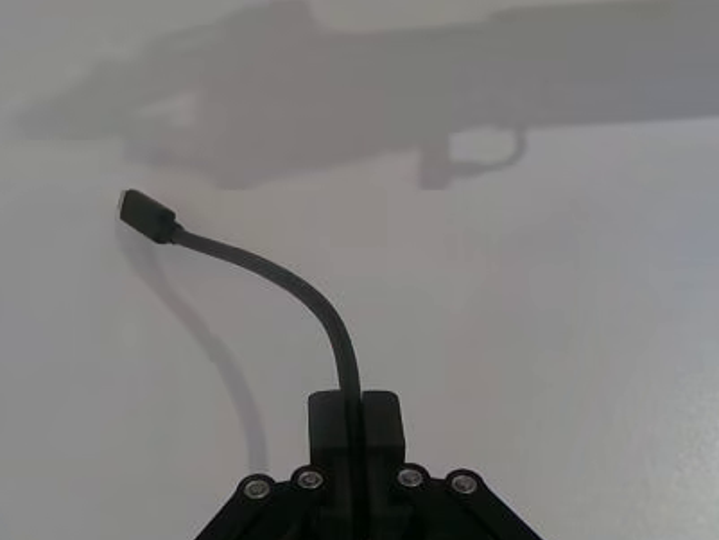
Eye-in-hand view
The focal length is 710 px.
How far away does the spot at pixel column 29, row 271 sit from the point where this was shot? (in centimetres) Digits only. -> 27.0
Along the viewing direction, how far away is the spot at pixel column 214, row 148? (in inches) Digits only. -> 11.6
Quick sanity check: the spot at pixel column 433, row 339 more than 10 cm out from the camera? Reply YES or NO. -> YES
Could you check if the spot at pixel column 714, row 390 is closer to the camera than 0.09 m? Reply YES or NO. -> NO
